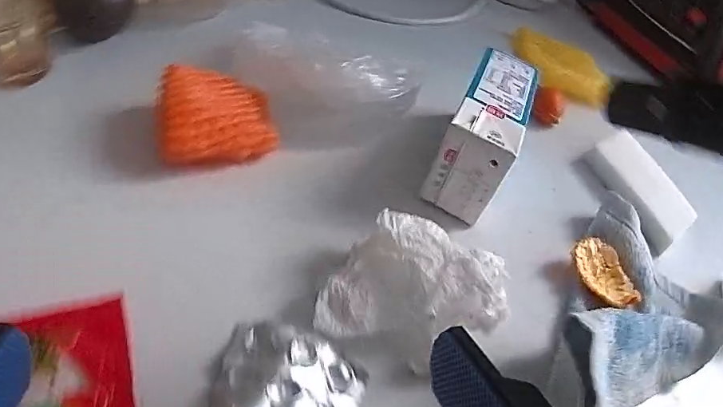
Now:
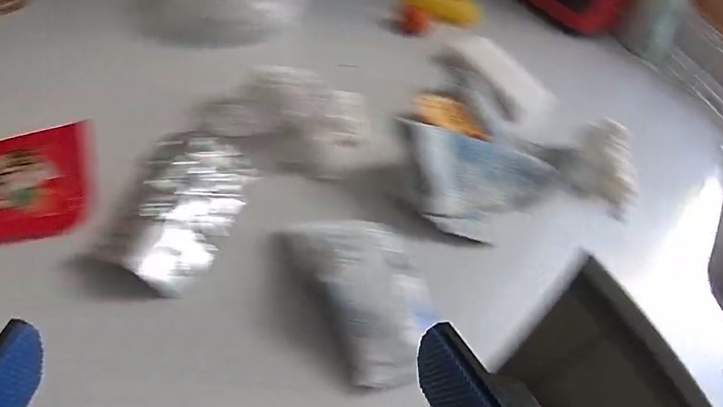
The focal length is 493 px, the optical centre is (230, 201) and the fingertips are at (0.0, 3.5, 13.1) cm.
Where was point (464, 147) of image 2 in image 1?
[625, 331]
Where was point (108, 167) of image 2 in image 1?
[161, 376]
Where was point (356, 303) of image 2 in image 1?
out of view
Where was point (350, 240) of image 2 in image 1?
out of view
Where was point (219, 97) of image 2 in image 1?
[314, 247]
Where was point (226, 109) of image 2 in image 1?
[326, 286]
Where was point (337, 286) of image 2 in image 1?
out of view
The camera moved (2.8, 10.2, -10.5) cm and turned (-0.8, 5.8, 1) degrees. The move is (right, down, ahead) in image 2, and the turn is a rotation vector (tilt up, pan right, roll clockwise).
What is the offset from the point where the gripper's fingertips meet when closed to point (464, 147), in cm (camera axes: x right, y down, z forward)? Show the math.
In image 1: (625, 331)
Lens distortion: too large to triangulate
Depth ≈ 32.0 cm
Right of the camera ≈ 16.6 cm
Down from the camera ≈ -3.8 cm
Offset = (right, down, depth) − fingertips = (16.6, -3.8, 32.0) − (0.0, 3.5, 13.1) = (16.6, -7.3, 18.9) cm
Between the fingers? no
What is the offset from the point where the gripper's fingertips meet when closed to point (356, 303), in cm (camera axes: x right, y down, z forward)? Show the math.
In image 1: out of view, so can't triangulate
Depth ≈ 24.4 cm
Right of the camera ≈ 6.5 cm
Down from the camera ≈ 5.3 cm
Offset = (right, down, depth) − fingertips = (6.5, 5.3, 24.4) − (0.0, 3.5, 13.1) = (6.5, 1.8, 11.3) cm
Between the fingers? no
